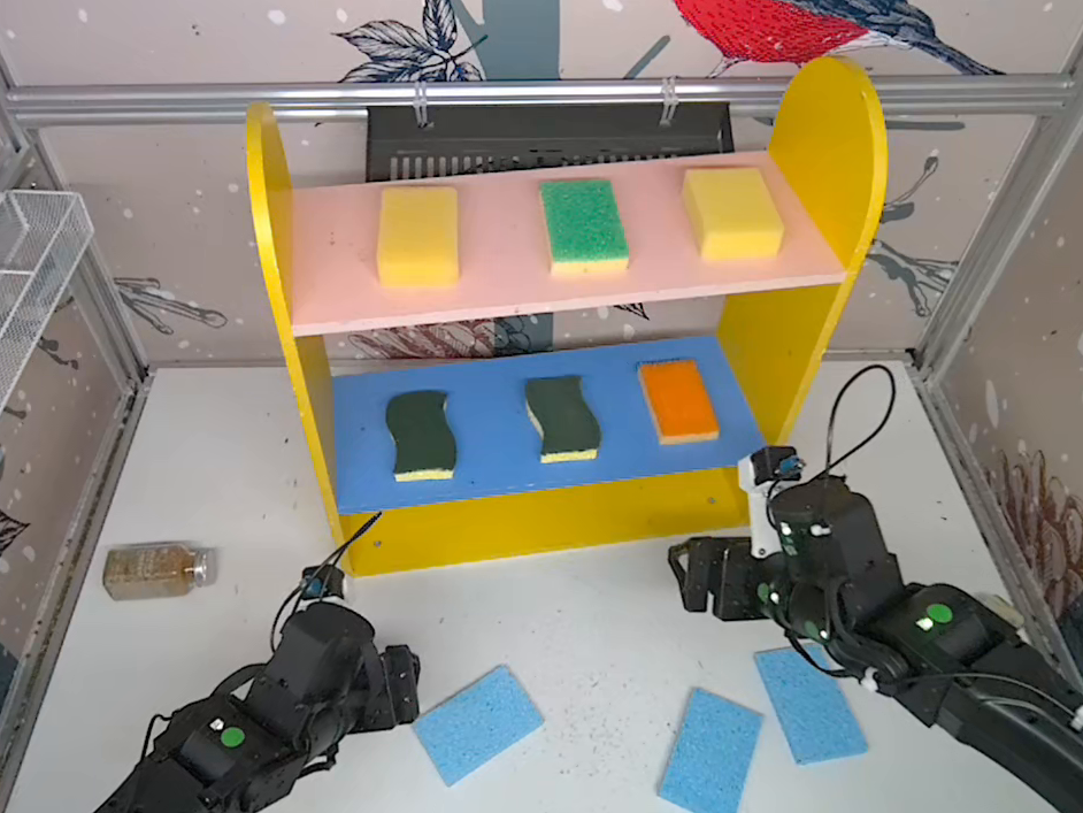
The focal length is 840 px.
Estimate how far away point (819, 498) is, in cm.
60.7
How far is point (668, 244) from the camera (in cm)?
75.4
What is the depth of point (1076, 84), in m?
0.923
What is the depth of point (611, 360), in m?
1.015
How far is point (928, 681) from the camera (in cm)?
52.1
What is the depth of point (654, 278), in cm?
73.9
